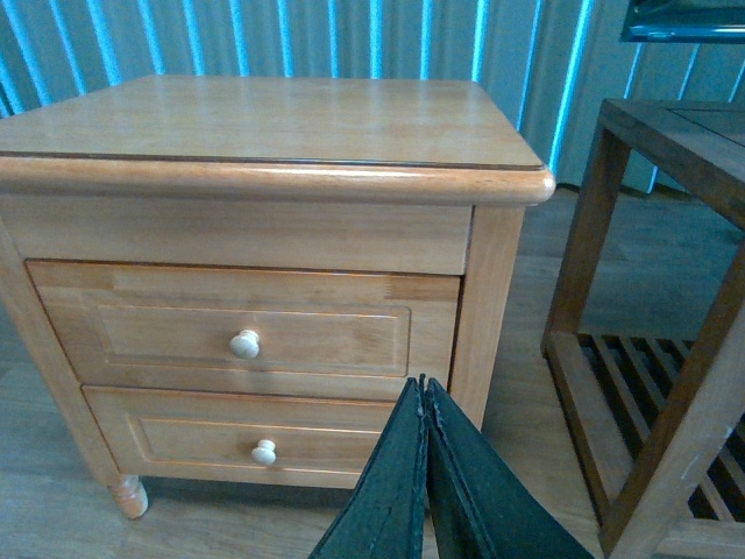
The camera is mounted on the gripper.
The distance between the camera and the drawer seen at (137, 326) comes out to 42.3 cm.
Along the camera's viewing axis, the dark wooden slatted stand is 49.1 cm out.
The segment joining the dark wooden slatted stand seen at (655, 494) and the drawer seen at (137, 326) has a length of 55.5 cm.
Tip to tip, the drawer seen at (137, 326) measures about 36.8 cm.
